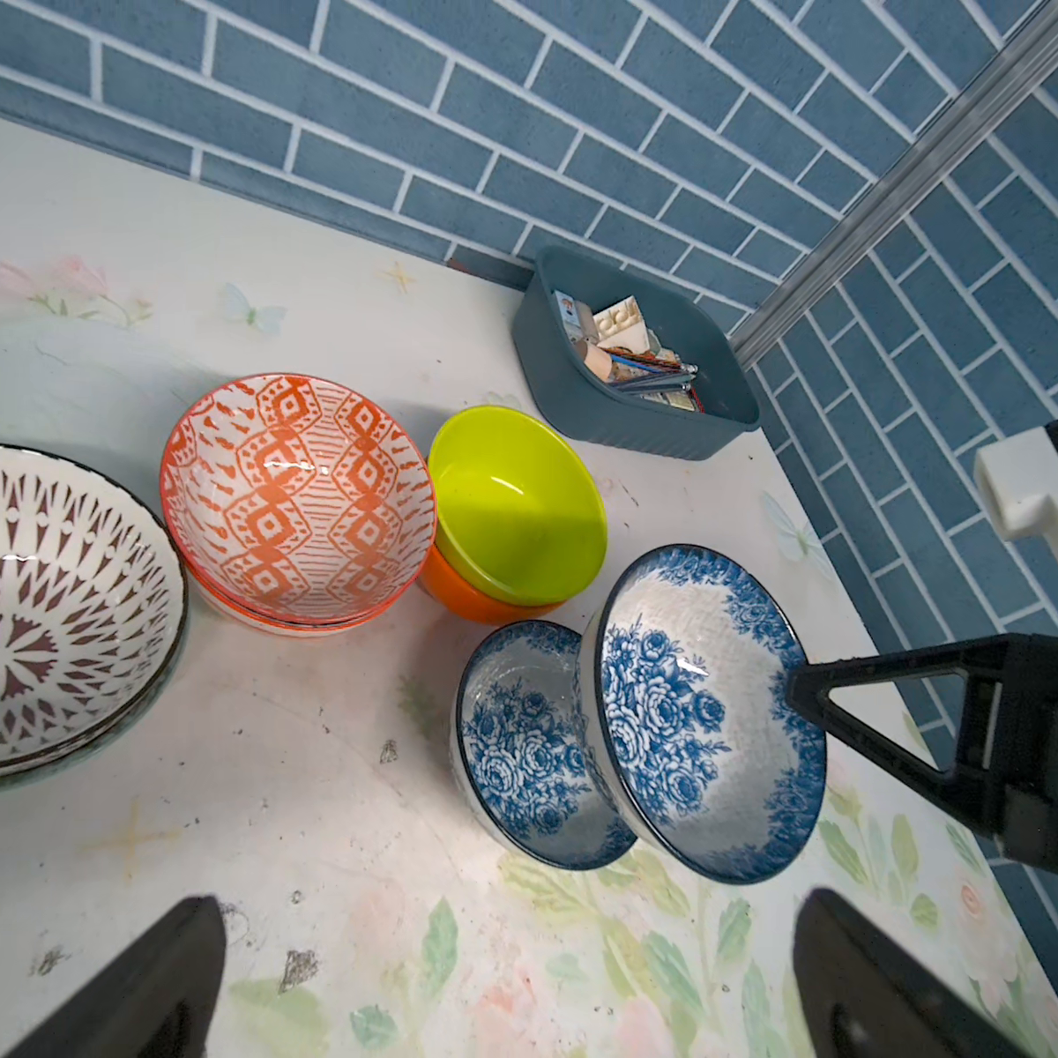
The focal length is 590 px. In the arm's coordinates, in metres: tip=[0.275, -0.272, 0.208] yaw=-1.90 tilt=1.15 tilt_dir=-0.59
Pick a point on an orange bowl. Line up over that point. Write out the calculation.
Orange bowl: pixel (445, 585)
Going straight down, the gripper lands at: (252, 964)
Gap right in the picture ~ 0.053 m
Gap up in the picture ~ 0.161 m
Picture right, in the arm's axes = (cos(yaw), sin(yaw)) = (cos(-1.90), sin(-1.90)) = (-0.323, -0.946)
Picture up, in the arm's axes = (-sin(yaw), cos(yaw)) = (0.946, -0.323)
Move = gap right * picture right + gap up * picture up = 0.053 * (-0.323, -0.946) + 0.161 * (0.946, -0.323) = (0.135, -0.102) m
New position = tip + move = (0.275, -0.272) + (0.135, -0.102) = (0.410, -0.374) m
Length of the move = sqrt(0.135**2 + (-0.102)**2) = 0.169 m
Lined up already (within 0.02 m)? 0.169 >= 0.02, so no
